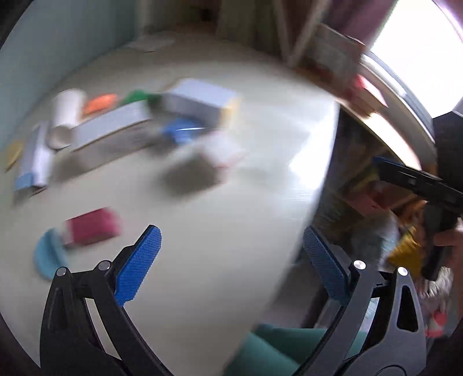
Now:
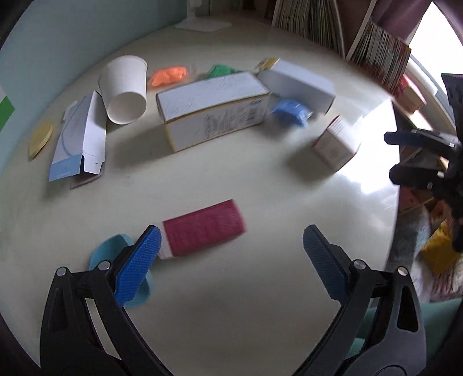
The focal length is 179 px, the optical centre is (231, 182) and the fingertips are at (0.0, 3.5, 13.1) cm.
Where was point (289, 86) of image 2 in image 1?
[184, 105]
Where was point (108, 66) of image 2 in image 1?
[53, 99]
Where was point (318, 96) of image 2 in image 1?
[209, 111]
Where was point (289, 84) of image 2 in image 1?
[184, 104]
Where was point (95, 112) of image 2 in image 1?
[45, 137]
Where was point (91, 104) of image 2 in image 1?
[41, 132]
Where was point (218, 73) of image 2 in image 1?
[131, 99]
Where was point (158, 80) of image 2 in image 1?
[91, 107]
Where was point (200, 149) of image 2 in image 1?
[105, 167]
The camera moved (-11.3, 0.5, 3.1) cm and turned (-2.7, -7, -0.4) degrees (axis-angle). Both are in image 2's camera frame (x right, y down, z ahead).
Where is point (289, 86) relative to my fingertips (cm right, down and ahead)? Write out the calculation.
Same point in image 1: (184, 105)
Lens distortion: too large to triangulate
Estimated depth ≈ 20.4 cm
Right of the camera ≈ 7.6 cm
Down from the camera ≈ -12.8 cm
Offset = (right, down, depth) - fingertips = (7.6, -12.8, 20.4) - (0.0, 3.5, 13.1) = (7.6, -16.3, 7.3) cm
Between the fingers? no
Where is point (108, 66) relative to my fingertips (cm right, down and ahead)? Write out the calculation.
Same point in image 1: (53, 99)
Lens distortion: too large to triangulate
Estimated depth ≈ 16.0 cm
Right of the camera ≈ -16.9 cm
Down from the camera ≈ -15.8 cm
Offset = (right, down, depth) - fingertips = (-16.9, -15.8, 16.0) - (0.0, 3.5, 13.1) = (-16.9, -19.3, 2.9) cm
Between the fingers? no
